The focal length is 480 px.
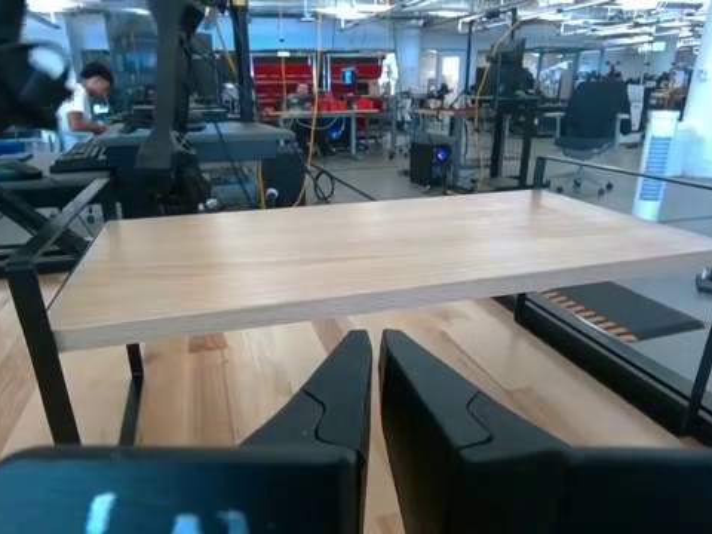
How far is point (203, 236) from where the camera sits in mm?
346

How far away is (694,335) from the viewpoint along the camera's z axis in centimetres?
243.7

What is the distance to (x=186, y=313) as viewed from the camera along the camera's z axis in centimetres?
23.2

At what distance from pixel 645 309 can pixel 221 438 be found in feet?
9.428

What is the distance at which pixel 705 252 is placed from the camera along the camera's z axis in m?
0.324

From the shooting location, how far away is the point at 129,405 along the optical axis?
38.3 cm

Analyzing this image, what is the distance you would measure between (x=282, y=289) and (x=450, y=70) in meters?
4.253

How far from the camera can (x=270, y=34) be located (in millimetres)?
3658

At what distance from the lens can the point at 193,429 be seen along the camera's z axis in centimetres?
35.1

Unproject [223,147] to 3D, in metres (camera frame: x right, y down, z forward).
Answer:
(-0.368, -0.329, 1.302)

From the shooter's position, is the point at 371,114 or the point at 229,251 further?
the point at 371,114

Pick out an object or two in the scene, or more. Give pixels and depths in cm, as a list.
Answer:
- shelf [367,254]: 31.5 cm

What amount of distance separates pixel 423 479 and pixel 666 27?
5.137m

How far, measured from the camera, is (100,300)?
0.803ft

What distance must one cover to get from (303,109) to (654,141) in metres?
2.755

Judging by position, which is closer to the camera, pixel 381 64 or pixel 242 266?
pixel 242 266

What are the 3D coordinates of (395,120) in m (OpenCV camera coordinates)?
(0.311, -1.195, 3.954)

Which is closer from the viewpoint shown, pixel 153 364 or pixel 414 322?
pixel 153 364
